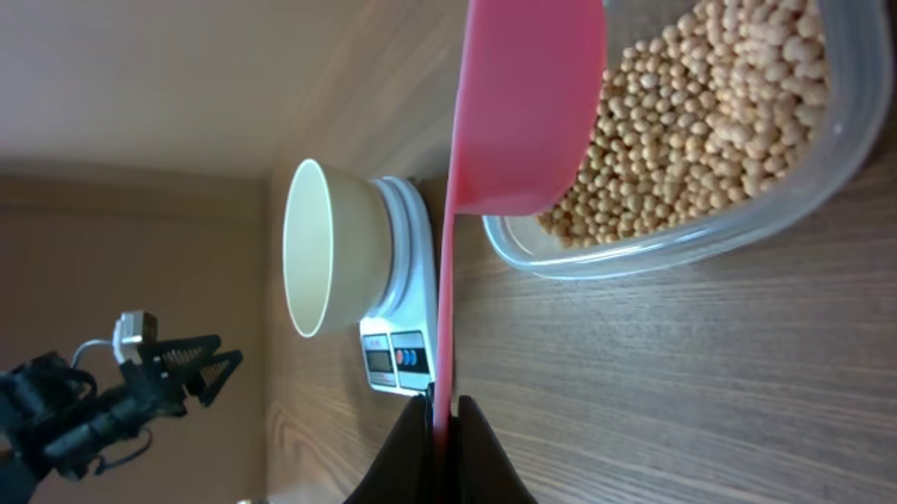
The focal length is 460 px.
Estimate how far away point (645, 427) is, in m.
0.240
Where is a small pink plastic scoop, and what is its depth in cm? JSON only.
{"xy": [534, 39], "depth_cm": 10.7}
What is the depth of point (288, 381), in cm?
89.8
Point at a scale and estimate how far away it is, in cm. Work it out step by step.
Location: (397, 326)
Opposite edges: (398, 178), (398, 394)
Span in pixels = 394 − 178 = 216 px
Real span ≈ 21.3 cm
Distance = focal length × real span / span in pixels = 460 × 21.3 / 216 = 45.4 cm
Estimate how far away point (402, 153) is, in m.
0.489
